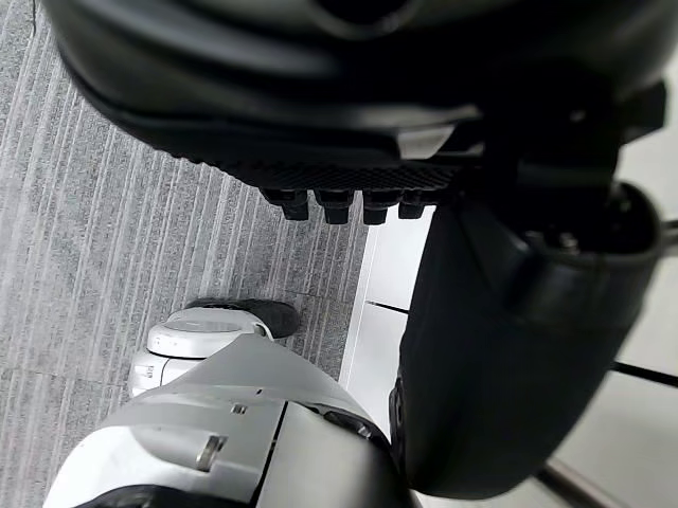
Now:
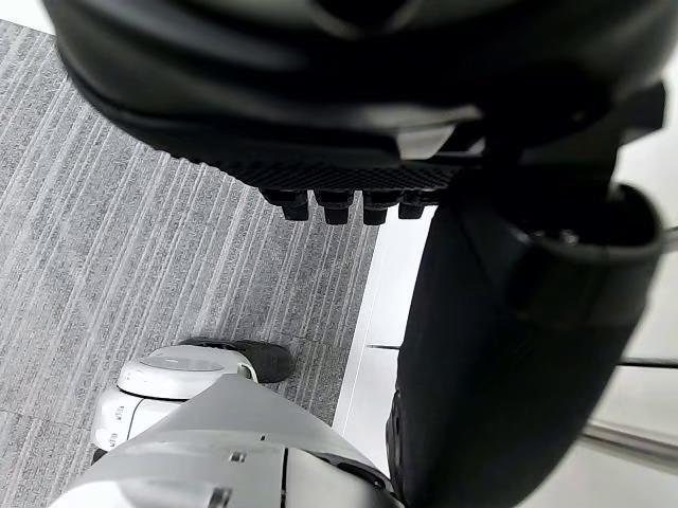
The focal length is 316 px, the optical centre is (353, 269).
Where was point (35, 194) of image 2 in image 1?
[25, 165]
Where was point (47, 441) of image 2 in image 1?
[82, 397]
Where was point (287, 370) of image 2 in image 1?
[293, 325]
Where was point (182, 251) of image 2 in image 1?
[178, 213]
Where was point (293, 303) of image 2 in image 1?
[294, 260]
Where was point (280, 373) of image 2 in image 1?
[286, 328]
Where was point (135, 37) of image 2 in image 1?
on the gripper
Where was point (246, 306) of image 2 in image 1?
[247, 266]
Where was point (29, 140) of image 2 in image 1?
[9, 108]
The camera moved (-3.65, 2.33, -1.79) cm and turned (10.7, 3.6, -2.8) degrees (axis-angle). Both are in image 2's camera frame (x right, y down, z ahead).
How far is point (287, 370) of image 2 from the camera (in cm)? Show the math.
Match in image 1: (293, 325)
Lens distortion: small
With the camera's turn undone = (293, 325) rotated by (-10.7, -3.6, 2.8) degrees = (264, 386)
Parallax in x = 264 - 287 = -23 px
Pixels from centre = 264 - 353 = -89 px
Depth = (focal length * move right - pixels from centre * move ahead) / parallax = (316 * (-3.65) - (-89) * (-1.79)) / (-23) = (-1153.4 - 159.31) / (-23) = -1312.71 / (-23) = 57.1 cm
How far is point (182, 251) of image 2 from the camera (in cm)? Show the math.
Match in image 1: (178, 213)
Lens distortion: small
With the camera's turn undone = (178, 213) rotated by (-10.7, -3.6, 2.8) degrees = (156, 263)
Parallax in x = 156 - 182 = -26 px
Pixels from centre = 156 - 353 = -197 px
Depth = (focal length * move right - pixels from centre * move ahead) / parallax = (316 * (-3.65) - (-197) * (-1.79)) / (-26) = (-1153.4 - 352.63) / (-26) = -1506.03 / (-26) = 57.9 cm
